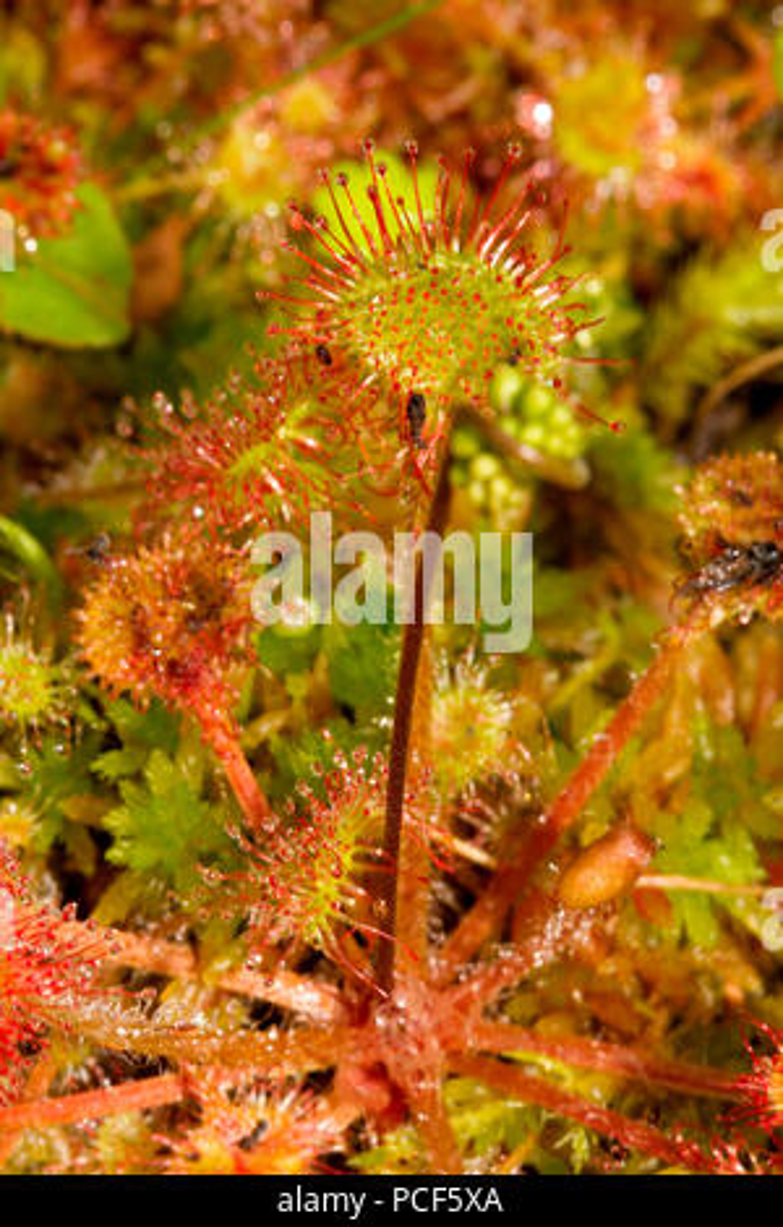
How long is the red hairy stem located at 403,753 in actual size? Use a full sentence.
The length of the red hairy stem located at 403,753 is about 28 millimeters.
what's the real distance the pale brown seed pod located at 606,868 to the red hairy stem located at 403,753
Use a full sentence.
The real-world distance between the pale brown seed pod located at 606,868 and the red hairy stem located at 403,753 is approximately 12 millimeters.
